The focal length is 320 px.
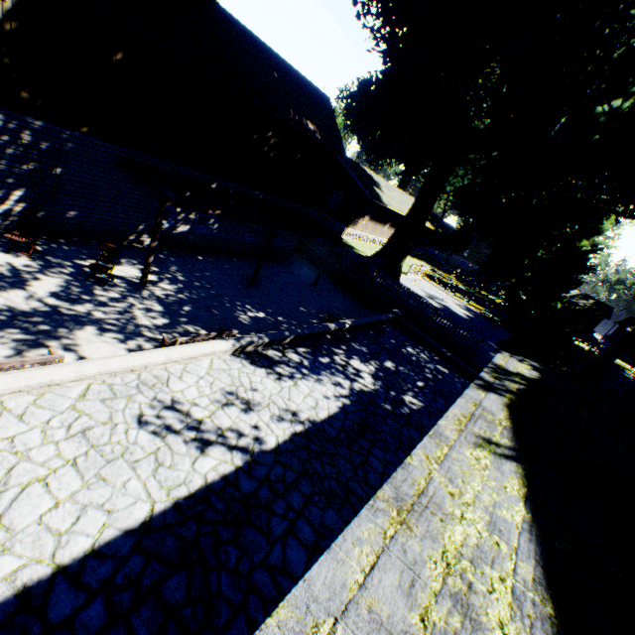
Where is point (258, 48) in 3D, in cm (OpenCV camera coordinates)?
(-257, -1173, 1382)

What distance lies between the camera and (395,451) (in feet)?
25.4

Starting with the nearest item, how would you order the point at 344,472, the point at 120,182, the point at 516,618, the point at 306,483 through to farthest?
1. the point at 516,618
2. the point at 306,483
3. the point at 344,472
4. the point at 120,182

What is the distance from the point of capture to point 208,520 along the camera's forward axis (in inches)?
182

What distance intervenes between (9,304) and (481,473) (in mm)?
10226

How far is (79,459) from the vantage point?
179 inches

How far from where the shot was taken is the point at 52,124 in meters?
9.24

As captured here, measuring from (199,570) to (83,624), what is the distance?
1212 millimetres

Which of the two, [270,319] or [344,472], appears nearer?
[344,472]

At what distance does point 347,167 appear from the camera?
2941 cm

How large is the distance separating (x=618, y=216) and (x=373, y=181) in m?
21.3

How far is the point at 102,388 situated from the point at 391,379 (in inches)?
323

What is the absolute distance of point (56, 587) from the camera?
3404 millimetres

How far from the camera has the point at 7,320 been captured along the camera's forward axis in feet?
23.6

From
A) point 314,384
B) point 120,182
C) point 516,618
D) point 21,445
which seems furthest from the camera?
point 120,182

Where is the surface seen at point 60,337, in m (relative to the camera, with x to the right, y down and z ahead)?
(-6.03, 0.48, 7.43)

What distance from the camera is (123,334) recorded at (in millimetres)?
8422

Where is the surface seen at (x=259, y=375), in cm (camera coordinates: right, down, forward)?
(-144, 144, 788)

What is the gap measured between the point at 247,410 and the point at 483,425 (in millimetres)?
4520

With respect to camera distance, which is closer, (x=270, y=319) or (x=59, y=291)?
(x=59, y=291)

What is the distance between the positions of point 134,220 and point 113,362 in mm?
8747

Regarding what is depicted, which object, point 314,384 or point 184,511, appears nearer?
point 184,511

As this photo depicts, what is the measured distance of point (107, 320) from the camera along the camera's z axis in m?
8.59
